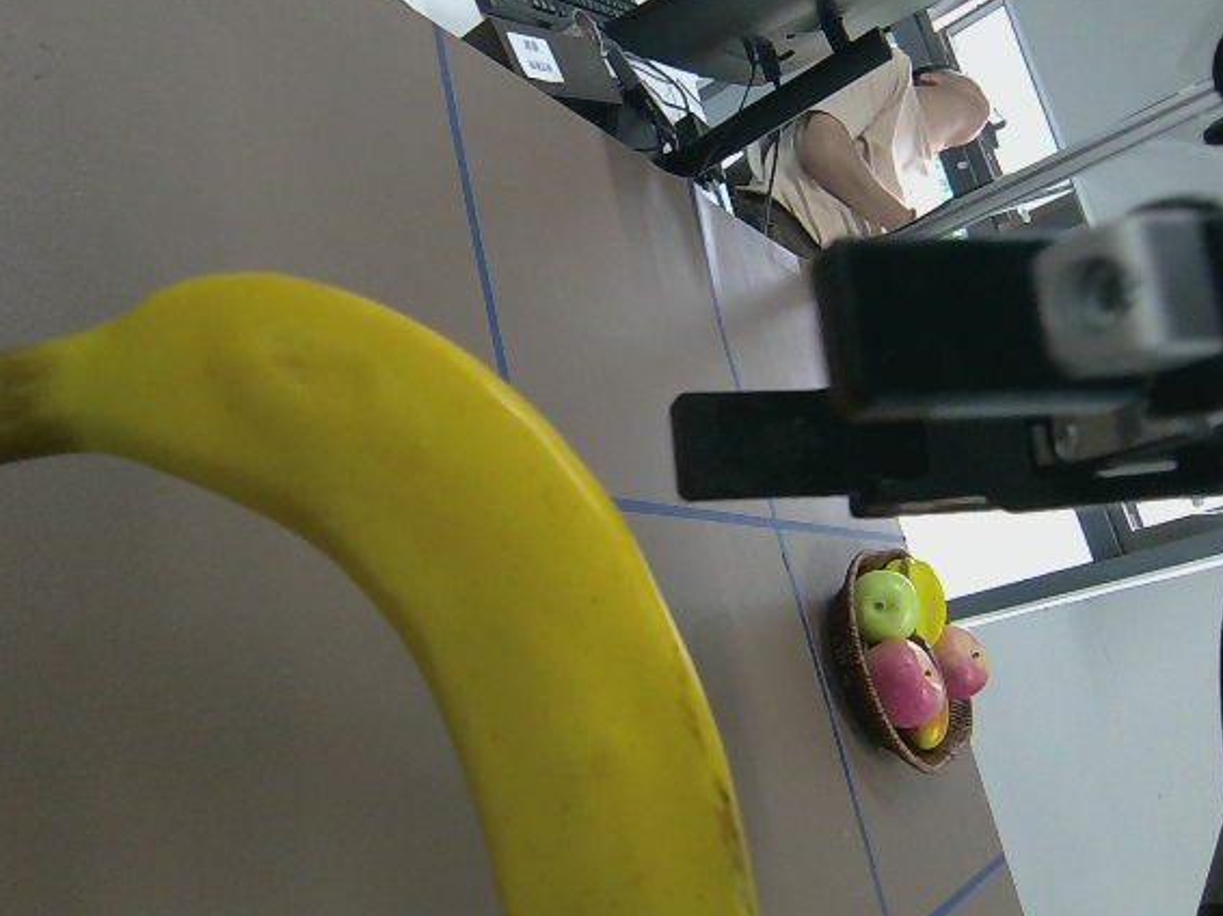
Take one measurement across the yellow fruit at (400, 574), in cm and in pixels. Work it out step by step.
Real size ≈ 12.6 cm
Opposite edges: (102, 324), (749, 867)
Size in pixels = √((749 - 102)² + (867 - 324)²) = 845 px
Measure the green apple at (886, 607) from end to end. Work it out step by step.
Real size ≈ 6.9 cm
Opposite edges: (886, 571), (886, 638)
Size in pixels = 638 - 571 = 67 px
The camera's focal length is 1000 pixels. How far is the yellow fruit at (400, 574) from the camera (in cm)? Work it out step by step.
Distance from the camera = focal length · real size / size in pixels = 1000 · 12.6 / 845 = 14.9 cm
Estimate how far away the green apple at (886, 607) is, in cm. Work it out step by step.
Distance from the camera = focal length · real size / size in pixels = 1000 · 6.9 / 67 = 103.0 cm
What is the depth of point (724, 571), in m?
0.876
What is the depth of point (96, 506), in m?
0.431
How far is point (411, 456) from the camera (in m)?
0.145
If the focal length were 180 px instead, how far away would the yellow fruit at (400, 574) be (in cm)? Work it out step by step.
Distance from the camera = focal length · real size / size in pixels = 180 · 12.6 / 845 = 2.7 cm
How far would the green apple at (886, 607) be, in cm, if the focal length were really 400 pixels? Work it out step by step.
Distance from the camera = focal length · real size / size in pixels = 400 · 6.9 / 67 = 41.2 cm
